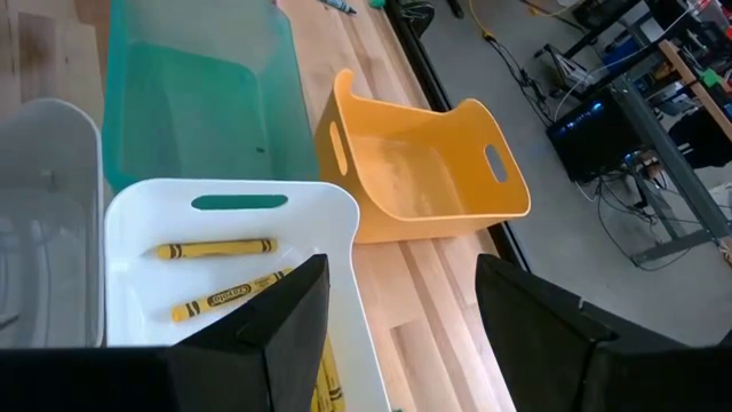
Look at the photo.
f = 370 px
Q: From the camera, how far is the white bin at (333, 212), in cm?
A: 25.2 centimeters
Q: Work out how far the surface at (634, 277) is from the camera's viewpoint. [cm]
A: 245.8 centimeters
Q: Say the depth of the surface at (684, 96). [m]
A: 2.736 meters
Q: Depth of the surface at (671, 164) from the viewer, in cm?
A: 222.7 centimeters
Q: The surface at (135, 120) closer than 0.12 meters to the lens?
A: no
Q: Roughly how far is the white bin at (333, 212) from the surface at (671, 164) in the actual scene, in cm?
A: 270.9 centimeters
